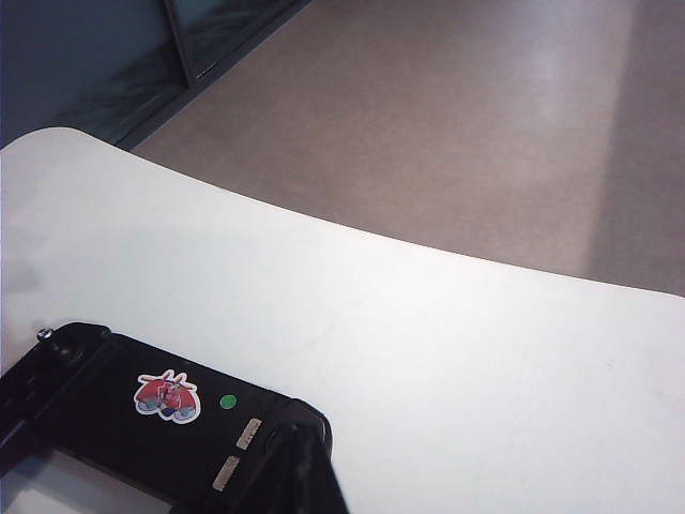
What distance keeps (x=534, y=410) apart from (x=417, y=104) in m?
1.77

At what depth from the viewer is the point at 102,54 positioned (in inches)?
63.36

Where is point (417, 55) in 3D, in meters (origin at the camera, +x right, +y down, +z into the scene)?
(0.313, -0.903, 2.203)

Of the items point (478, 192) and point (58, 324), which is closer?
point (58, 324)

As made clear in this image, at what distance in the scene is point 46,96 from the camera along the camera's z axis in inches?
58.58

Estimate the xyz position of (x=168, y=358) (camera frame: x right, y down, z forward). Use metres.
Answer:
(-0.122, 0.070, 0.332)

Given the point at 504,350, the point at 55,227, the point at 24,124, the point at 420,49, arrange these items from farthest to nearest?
1. the point at 420,49
2. the point at 24,124
3. the point at 55,227
4. the point at 504,350

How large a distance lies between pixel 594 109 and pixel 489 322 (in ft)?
6.01

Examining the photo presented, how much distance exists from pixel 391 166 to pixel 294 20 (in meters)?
1.24

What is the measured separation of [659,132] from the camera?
1780 mm

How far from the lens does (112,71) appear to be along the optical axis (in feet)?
5.47

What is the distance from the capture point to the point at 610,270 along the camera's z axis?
1.37 m

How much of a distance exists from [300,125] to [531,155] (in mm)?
856

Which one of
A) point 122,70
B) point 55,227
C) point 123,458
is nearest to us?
point 123,458

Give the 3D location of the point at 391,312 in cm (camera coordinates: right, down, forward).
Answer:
(3.4, 4.5, 38.8)

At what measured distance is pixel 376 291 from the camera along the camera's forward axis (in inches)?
15.78

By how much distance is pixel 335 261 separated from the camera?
422 mm

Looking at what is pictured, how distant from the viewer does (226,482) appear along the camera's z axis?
0.27 meters

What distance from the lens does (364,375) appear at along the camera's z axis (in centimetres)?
35.2

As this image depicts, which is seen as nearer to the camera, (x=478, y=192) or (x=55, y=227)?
(x=55, y=227)

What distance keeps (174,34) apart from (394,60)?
0.92m

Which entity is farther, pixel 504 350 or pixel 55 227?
pixel 55 227

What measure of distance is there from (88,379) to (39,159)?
319 mm
